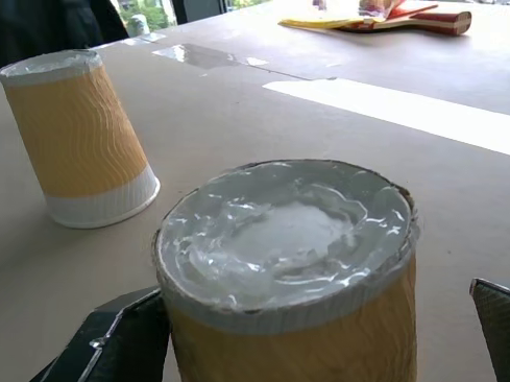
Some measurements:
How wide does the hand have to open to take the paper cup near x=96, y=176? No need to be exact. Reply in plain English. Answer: The paper cup near x=96, y=176 is approximately 6 cm in width.
